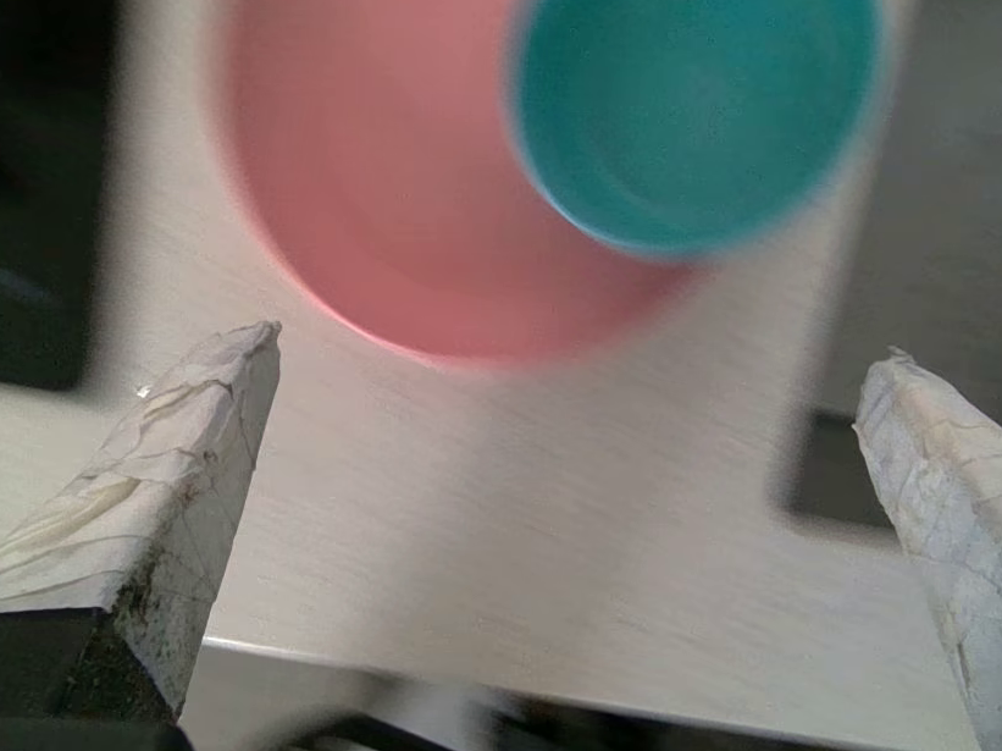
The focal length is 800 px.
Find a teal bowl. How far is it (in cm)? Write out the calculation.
Pixel: (635, 119)
Edge pixels: (510, 105), (863, 105)
Apparent size = 863 - 510 = 353 px
True size ≈ 10.7 cm
Depth = focal length · true size / apparent size = 800 · 10.7 / 353 = 24.2 cm
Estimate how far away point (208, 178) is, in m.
0.301
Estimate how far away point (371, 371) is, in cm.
31.8
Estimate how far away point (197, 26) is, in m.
0.290
